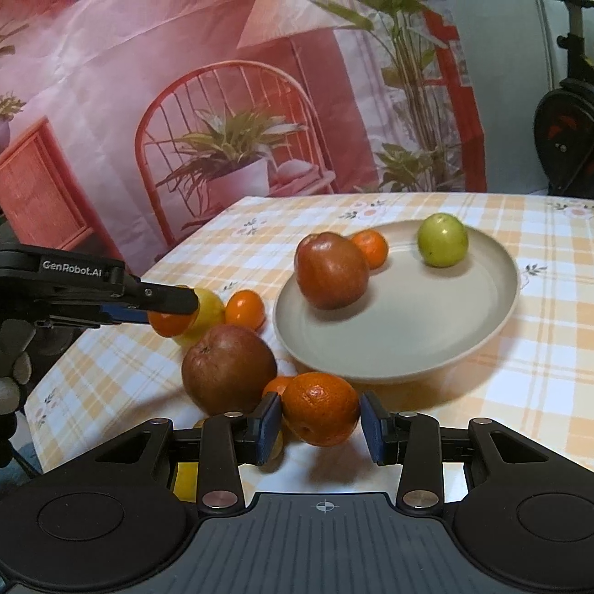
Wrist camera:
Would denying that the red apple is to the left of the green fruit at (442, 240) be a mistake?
yes
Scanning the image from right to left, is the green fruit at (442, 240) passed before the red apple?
yes
